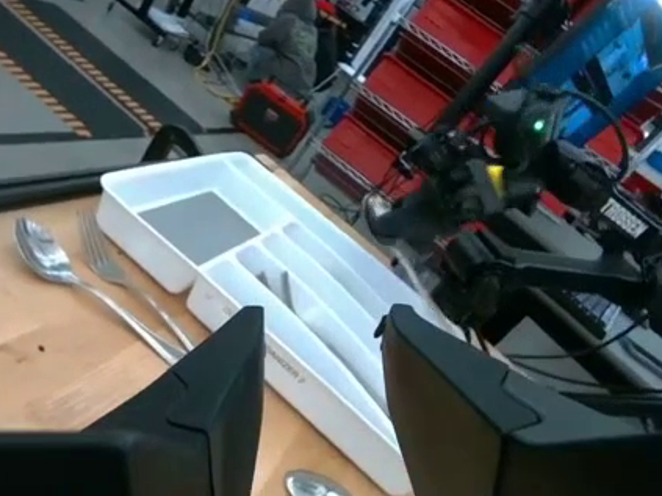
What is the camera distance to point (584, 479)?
48mm

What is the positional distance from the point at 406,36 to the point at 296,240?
80.43 inches

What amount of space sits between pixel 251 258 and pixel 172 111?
2850mm

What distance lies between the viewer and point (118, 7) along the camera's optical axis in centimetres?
406.5

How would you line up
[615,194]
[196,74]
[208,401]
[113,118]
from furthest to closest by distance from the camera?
[196,74] → [113,118] → [615,194] → [208,401]

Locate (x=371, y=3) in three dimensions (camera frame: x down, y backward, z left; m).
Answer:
(-1.892, -3.961, -0.305)

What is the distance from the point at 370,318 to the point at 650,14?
1.006 m

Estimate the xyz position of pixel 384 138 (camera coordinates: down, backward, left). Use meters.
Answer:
(-0.538, -2.535, -0.253)

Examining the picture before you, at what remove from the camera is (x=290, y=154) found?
11.455ft

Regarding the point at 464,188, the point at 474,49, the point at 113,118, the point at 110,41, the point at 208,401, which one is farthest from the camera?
the point at 110,41

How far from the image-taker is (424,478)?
85 mm

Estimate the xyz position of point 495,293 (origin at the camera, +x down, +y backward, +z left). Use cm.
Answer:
(5.7, -65.8, -20.2)

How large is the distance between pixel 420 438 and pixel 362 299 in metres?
0.542

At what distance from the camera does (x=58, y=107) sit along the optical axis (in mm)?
2283

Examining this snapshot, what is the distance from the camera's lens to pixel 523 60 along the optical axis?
1.188 meters

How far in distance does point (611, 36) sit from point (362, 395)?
102.0 centimetres

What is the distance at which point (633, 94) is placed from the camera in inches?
56.64

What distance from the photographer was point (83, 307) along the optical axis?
1.214ft

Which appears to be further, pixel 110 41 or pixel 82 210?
pixel 110 41

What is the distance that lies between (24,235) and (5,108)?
6.842 feet

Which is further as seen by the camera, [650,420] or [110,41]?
[110,41]

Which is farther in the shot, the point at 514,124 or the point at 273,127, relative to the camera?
the point at 273,127

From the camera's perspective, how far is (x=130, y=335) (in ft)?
1.248
